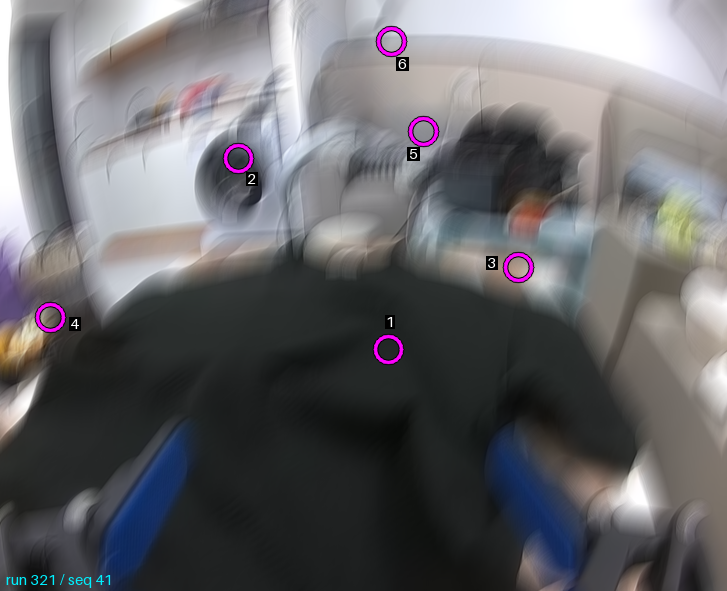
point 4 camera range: 1.25 m
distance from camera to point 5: 2.41 m
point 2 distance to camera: 2.10 m
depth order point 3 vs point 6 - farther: point 6
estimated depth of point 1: 0.37 m
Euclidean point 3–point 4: 1.90 m
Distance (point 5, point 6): 0.77 m
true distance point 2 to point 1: 2.13 m
